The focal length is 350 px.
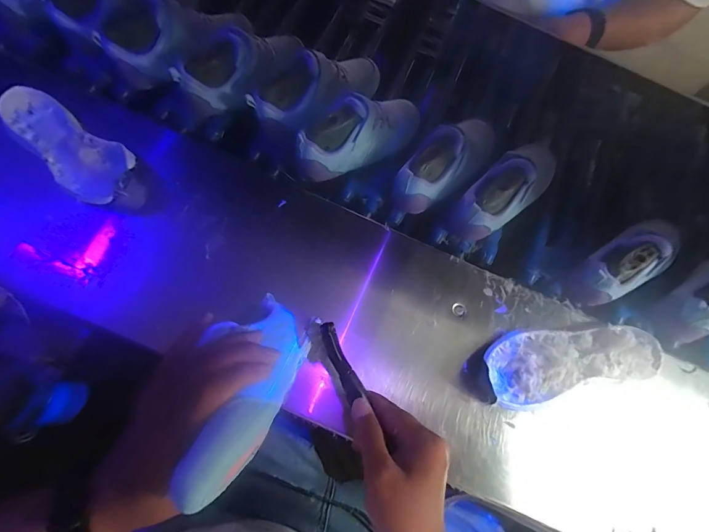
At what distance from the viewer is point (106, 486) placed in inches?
9.81

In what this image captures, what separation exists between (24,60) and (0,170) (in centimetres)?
22.9

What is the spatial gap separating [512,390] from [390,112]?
1.243ft

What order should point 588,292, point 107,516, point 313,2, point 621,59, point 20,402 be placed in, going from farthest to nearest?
point 621,59
point 313,2
point 588,292
point 20,402
point 107,516

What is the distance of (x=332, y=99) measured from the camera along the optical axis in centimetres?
45.9

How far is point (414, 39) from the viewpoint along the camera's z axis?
1.934ft

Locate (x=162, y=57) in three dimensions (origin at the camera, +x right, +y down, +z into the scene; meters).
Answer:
(-0.250, -0.272, 0.459)

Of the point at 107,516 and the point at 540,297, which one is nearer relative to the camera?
the point at 107,516

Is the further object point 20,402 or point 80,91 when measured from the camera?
point 80,91

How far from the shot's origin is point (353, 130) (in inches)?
17.30

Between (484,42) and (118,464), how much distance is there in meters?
0.75

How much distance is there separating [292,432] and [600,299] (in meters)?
0.45

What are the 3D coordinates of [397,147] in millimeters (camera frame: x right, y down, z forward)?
(60, -167, 497)

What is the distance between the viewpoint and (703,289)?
452 mm

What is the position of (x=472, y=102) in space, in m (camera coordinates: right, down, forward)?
(0.185, -0.256, 0.552)

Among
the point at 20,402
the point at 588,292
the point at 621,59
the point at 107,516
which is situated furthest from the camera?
the point at 621,59

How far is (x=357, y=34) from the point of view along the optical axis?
22.71 inches

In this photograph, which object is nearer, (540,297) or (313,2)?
(540,297)

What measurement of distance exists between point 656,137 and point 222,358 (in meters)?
0.74

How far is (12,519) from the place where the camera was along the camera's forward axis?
244 mm

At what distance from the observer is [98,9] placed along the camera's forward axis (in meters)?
0.44

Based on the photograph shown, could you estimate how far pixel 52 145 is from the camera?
40.0 cm

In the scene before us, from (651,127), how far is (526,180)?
1.112 ft
